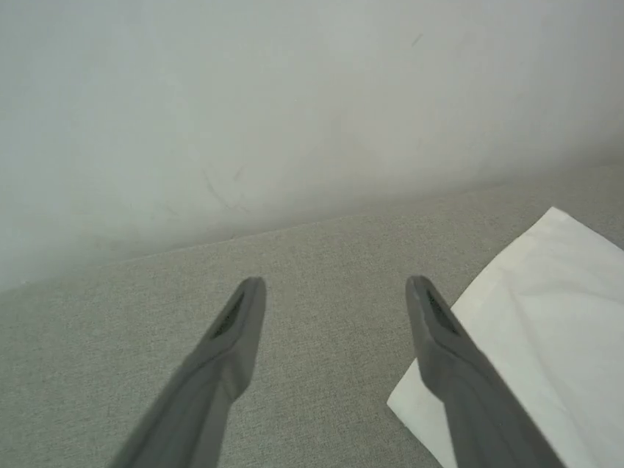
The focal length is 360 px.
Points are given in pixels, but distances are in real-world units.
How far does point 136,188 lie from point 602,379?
0.481m

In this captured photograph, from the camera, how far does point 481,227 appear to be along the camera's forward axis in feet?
1.096

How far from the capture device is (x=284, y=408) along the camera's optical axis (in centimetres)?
24.9

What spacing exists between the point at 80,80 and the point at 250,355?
34.6cm

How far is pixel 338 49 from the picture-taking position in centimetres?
34.1

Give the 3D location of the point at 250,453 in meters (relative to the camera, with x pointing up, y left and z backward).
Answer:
(-0.140, 0.039, -0.234)

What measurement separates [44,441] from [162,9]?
1.071 feet

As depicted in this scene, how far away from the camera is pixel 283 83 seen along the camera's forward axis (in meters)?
0.361

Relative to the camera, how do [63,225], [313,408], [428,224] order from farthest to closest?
1. [63,225]
2. [428,224]
3. [313,408]

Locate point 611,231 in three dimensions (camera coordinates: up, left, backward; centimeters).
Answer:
(0.2, -28.5, -31.3)

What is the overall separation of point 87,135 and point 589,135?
64.4 cm

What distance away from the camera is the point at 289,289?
0.311m

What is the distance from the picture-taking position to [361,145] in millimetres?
438

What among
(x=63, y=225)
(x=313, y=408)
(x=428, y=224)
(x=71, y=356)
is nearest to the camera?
(x=313, y=408)

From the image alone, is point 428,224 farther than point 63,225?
No

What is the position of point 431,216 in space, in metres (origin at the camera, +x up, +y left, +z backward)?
(0.017, -0.119, -0.350)

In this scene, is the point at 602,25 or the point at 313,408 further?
the point at 602,25

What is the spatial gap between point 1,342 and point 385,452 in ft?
1.028

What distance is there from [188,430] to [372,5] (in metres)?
0.353

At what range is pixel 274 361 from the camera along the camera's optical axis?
0.271 meters

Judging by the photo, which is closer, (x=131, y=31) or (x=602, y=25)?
(x=131, y=31)

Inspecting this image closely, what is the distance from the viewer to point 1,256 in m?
0.487

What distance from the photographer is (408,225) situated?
345 millimetres
